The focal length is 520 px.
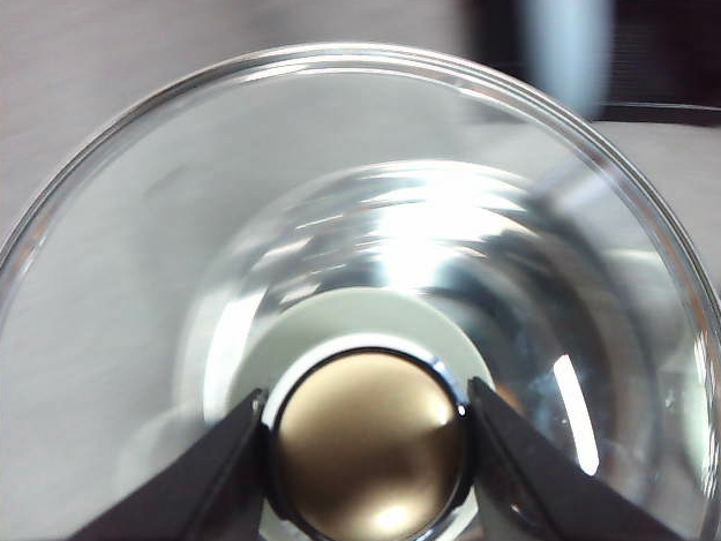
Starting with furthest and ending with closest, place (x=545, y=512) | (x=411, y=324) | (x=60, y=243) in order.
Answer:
(x=60, y=243) → (x=411, y=324) → (x=545, y=512)

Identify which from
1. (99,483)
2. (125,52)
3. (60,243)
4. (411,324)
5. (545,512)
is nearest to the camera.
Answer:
(545,512)

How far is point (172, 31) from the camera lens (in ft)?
1.466

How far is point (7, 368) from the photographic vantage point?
1.276 ft

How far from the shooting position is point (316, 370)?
0.107 m

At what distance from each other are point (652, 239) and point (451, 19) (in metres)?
0.348

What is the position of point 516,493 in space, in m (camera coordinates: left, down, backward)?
(-0.024, 0.035, -0.082)

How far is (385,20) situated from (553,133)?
321 mm

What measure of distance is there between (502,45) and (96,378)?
381 mm

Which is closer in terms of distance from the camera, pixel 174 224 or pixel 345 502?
pixel 345 502

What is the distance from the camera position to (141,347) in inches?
15.48

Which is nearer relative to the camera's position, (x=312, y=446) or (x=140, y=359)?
(x=312, y=446)

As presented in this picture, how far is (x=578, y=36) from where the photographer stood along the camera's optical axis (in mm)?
303

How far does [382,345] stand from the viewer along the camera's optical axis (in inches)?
4.33

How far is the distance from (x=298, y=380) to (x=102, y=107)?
16.06 inches

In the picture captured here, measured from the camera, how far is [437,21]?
0.455 metres

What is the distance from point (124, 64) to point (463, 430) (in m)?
0.446

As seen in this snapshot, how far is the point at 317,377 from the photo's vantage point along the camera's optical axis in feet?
0.350

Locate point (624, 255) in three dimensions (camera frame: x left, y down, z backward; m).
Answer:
(-0.094, -0.005, -0.185)

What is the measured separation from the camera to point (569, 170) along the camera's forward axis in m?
0.187

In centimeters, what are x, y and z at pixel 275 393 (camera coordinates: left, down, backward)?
(1.7, 2.5, -10.8)

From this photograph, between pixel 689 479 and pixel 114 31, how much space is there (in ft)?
1.627
